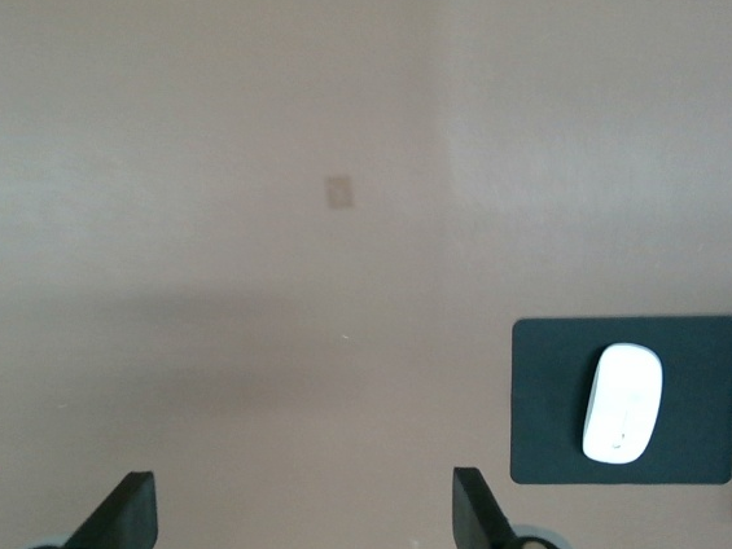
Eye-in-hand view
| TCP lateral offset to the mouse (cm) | right by 27 |
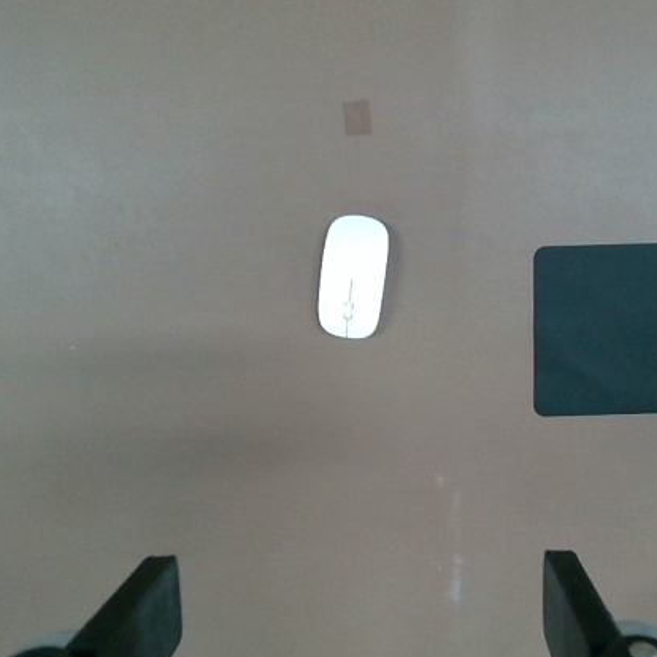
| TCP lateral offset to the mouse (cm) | left by 4 |
